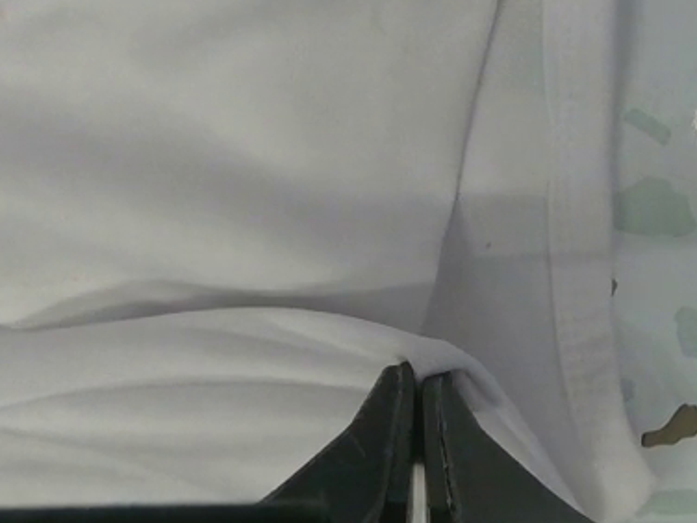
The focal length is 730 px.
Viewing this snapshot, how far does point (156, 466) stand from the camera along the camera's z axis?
0.767 ft

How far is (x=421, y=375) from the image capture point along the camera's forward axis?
5.36 inches

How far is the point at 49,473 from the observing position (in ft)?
0.829

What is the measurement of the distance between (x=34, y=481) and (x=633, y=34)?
0.235m

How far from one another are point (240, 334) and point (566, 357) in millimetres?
85

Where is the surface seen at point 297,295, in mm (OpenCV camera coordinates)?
(-12, 9, 188)

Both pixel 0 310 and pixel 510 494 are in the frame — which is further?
pixel 0 310

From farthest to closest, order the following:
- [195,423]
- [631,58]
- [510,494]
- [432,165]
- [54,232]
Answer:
[195,423], [54,232], [432,165], [631,58], [510,494]

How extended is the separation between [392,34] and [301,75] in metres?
0.023

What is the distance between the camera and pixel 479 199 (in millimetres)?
168

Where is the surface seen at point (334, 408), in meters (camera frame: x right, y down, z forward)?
(-0.003, 0.040, 0.199)

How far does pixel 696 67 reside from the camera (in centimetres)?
14.1

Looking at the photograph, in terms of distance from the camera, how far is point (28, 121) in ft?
0.613

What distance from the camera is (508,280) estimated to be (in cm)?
17.5

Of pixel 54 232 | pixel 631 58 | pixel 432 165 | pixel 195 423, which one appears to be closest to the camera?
pixel 631 58

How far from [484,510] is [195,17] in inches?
5.05

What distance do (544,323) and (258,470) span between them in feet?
0.329

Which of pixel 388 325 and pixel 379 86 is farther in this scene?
pixel 388 325

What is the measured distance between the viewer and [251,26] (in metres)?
0.162

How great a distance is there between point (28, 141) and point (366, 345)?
97 millimetres

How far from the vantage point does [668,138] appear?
14.9cm

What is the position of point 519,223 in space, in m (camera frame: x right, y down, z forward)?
(0.040, -0.009, 0.168)
